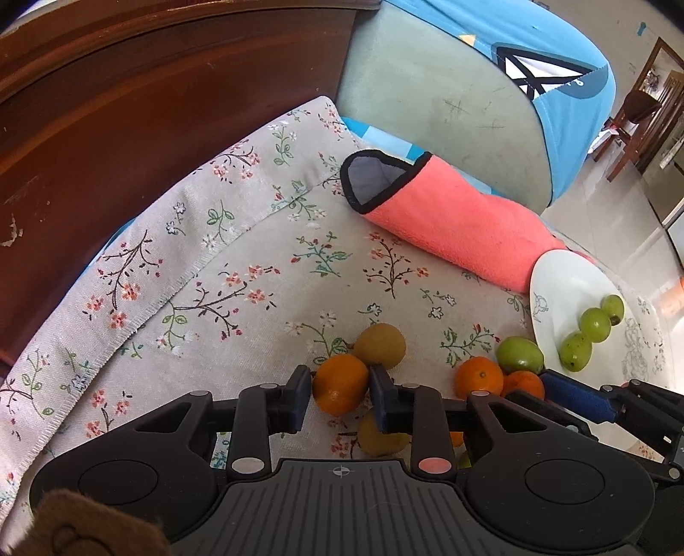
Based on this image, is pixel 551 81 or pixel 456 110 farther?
pixel 456 110

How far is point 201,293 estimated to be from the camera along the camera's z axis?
0.625 ft

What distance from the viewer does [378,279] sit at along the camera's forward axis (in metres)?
0.22

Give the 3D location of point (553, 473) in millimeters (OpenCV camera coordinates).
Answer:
(45, 38, 50)

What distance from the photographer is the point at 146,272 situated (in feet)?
0.54

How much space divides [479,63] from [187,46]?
0.976 ft

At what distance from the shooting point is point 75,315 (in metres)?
0.13

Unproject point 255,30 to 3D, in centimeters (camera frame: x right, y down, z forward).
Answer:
(-6.4, -19.3, 16.6)

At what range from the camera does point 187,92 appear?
15.8 cm

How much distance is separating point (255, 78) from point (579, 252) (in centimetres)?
37.9

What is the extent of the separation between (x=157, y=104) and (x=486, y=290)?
0.27m

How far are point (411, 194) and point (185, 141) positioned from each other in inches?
6.79

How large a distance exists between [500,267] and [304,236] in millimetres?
161

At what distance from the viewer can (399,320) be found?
20.7 cm

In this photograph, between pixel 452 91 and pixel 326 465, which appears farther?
pixel 452 91

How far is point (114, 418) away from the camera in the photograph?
0.14m

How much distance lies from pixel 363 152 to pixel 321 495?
309 millimetres

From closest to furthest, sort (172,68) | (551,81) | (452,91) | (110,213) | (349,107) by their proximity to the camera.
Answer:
(172,68) → (110,213) → (551,81) → (452,91) → (349,107)

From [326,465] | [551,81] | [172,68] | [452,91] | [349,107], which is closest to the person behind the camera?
[326,465]

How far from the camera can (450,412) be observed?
0.307 ft

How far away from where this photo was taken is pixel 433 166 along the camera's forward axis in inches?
10.15

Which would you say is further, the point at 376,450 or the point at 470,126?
the point at 470,126

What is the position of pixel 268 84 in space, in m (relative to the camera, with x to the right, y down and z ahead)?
(-0.064, -0.182, 0.226)
